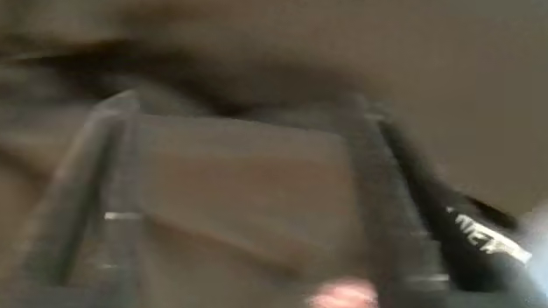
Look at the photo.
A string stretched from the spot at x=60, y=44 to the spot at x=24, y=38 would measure 1.2 centimetres.
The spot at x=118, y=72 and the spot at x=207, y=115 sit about 2.7 centimetres from each other.
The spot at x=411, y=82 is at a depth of 15.3 centimetres.
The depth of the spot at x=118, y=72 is 15.1 centimetres.
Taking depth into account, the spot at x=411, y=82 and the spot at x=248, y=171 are 4.9 centimetres apart.
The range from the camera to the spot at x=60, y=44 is 14.7 centimetres.
